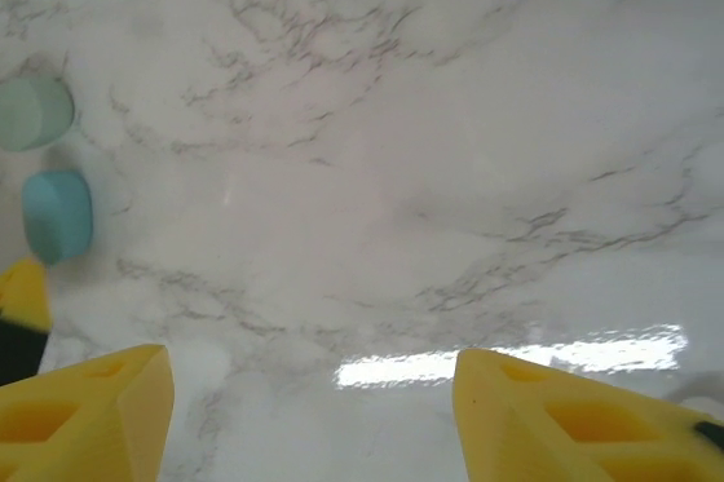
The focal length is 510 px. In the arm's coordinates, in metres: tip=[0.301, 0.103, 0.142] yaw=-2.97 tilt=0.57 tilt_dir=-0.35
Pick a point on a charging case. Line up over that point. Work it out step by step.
Charging case: at (58, 215)
Spot straight below the gripper: (473, 209)
Offset right in the picture ≈ -0.235 m
Offset up in the picture ≈ -0.026 m
Picture right, in the arm's axes = (cos(yaw), sin(yaw)) = (cos(-2.97), sin(-2.97)) = (-0.985, -0.171)
Picture up, in the arm's axes = (-sin(yaw), cos(yaw)) = (0.171, -0.985)
Move = offset right × picture right + offset up × picture up = -0.235 × (-0.985, -0.171) + (-0.026) × (0.171, -0.985) = (0.227, 0.066) m
Goal = tip + move = (0.301, 0.103) + (0.227, 0.066) = (0.528, 0.169) m
Distance to move = √(0.227² + 0.066²) = 0.236 m
Lined up before the move (within 0.02 m)? 0.236 ≥ 0.02, so no
